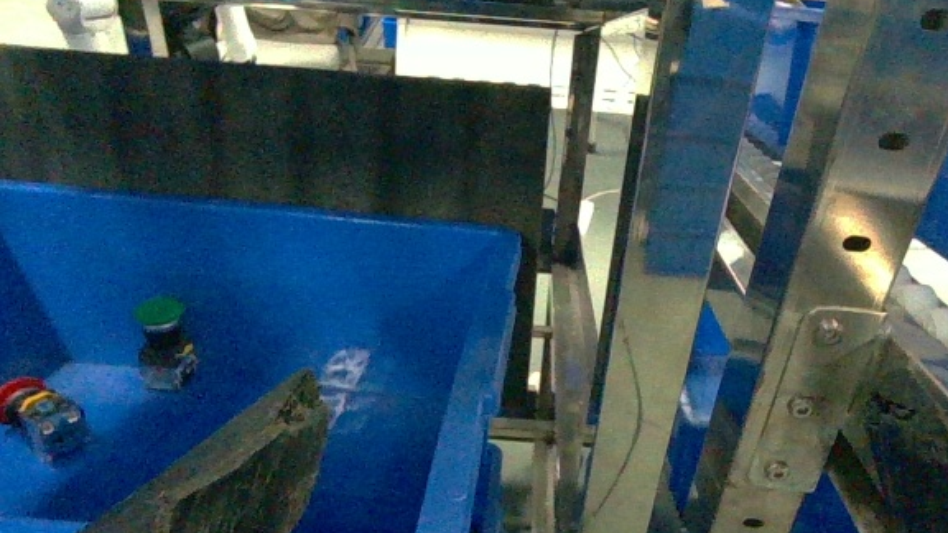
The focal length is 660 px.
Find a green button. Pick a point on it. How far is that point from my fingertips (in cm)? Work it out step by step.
Where the fingertips would meet: at (595, 394), depth ≈ 10.1 cm
Green button: at (163, 341), depth ≈ 54.4 cm
Forward = object depth - fingertip depth = 54.4 - 10.1 = 44.3 cm
Right of the fingertips ≈ -31.8 cm
Down from the fingertips ≈ 5.7 cm
Total distance = √(forward² + right² + down²) = √(44.3² + (-31.8)² + 5.7²) = 54.8 cm
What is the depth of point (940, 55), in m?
0.256
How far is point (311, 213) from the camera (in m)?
0.529
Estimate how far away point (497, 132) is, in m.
0.512
